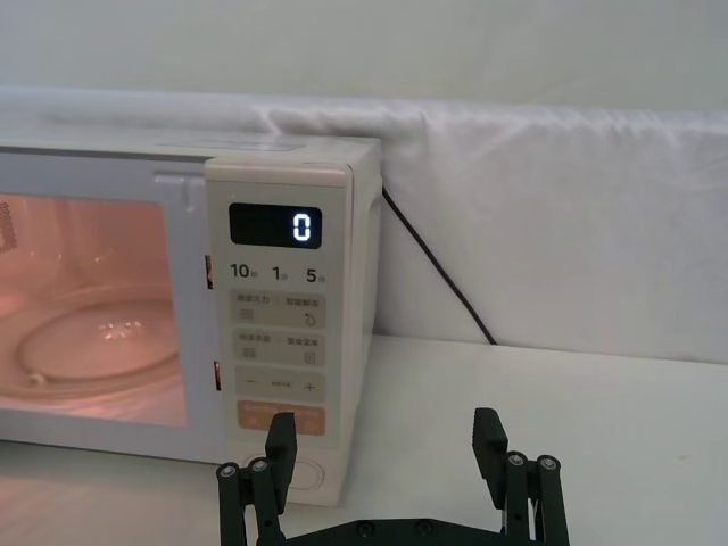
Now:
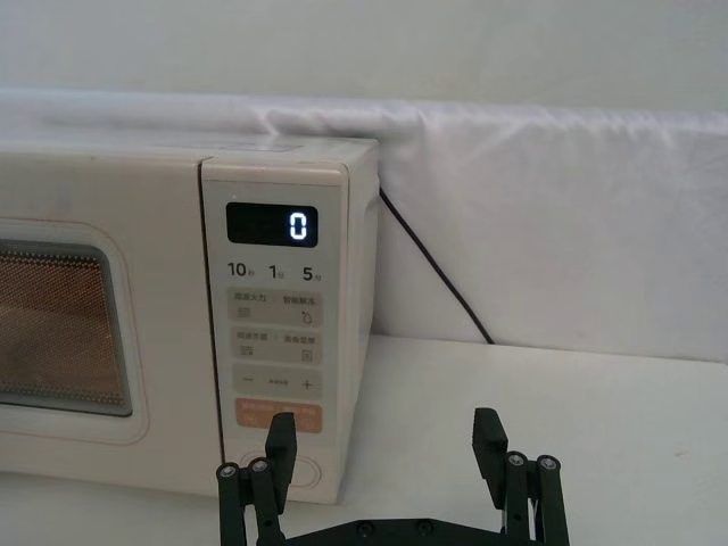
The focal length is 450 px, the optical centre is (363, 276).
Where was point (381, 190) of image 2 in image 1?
[384, 190]
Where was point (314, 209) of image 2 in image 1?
[318, 210]
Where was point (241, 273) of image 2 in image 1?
[244, 274]
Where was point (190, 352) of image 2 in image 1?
[192, 353]
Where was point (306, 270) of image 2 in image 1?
[310, 271]
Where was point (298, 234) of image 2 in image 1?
[302, 236]
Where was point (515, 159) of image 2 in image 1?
[519, 159]
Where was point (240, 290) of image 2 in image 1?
[243, 292]
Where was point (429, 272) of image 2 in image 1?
[431, 272]
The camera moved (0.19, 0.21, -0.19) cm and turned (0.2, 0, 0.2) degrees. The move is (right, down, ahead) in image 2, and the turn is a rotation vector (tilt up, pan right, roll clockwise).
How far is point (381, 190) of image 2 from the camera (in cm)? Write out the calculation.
In image 1: (384, 190)
Lens distortion: small
With the camera's turn undone = (384, 190) rotated by (-0.2, 0, -0.2) degrees = (384, 192)
Shift in x = 384 - 381 = 3 px, too small to triangulate
Depth: about 54.8 cm
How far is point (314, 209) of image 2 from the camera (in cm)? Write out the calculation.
In image 1: (318, 210)
Lens distortion: small
With the camera's turn undone = (318, 210) rotated by (-0.2, 0, -0.2) degrees = (318, 212)
Shift in x = 318 - 314 = 4 px, too small to triangulate
Depth: about 25.2 cm
